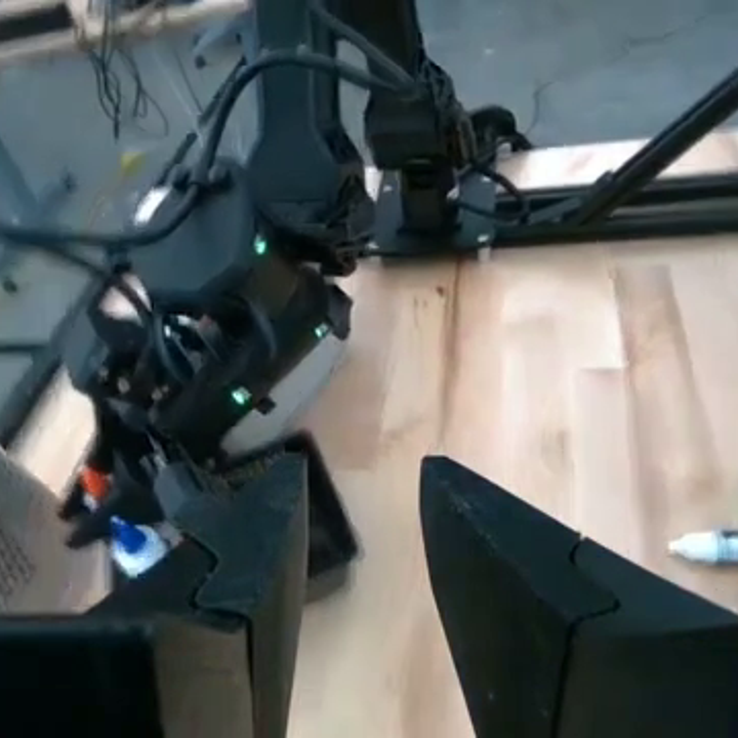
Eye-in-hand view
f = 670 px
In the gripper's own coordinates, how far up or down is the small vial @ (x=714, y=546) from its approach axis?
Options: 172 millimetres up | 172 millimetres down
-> 172 millimetres down
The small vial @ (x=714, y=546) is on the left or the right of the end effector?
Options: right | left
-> right
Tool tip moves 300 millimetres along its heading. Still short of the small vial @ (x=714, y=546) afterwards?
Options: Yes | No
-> No
